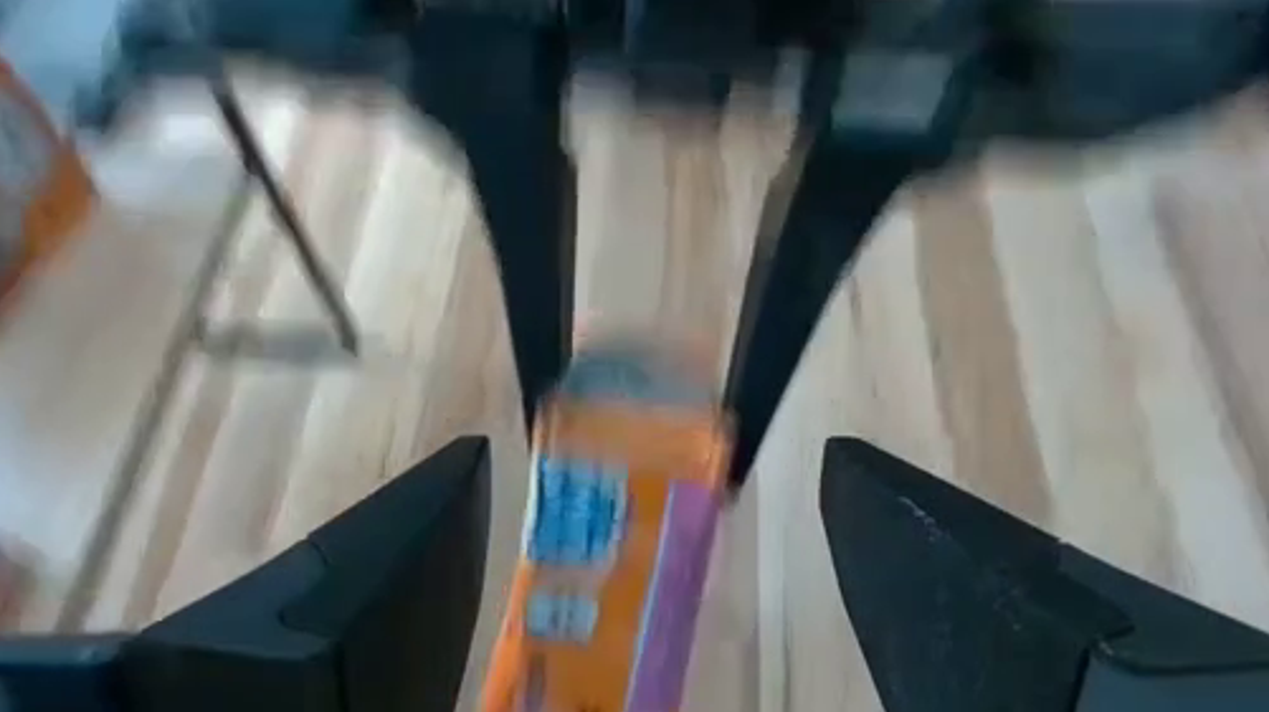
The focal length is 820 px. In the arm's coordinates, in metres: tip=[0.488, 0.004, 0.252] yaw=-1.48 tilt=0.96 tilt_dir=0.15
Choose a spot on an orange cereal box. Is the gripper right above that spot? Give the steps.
Orange cereal box: pixel (629, 462)
Where the gripper would land: (669, 593)
Offset right in the image: about -0.006 m
Offset up in the image: about 0.020 m
Image right, in the arm's axes = (cos(yaw), sin(yaw)) = (cos(-1.48), sin(-1.48)) = (0.091, -0.996)
Image up, in the arm's axes = (-sin(yaw), cos(yaw)) = (0.996, 0.091)
Move = offset right * image right + offset up * image up = -0.006 * (0.091, -0.996) + 0.020 * (0.996, 0.091) = (0.019, 0.008) m
New position = tip + move = (0.488, 0.004) + (0.019, 0.008) = (0.507, 0.012) m
Length of the move = sqrt(0.019^2 + 0.008^2) = 0.021 m
Lined up (within 0.02 m)? 0.021 >= 0.02, so no
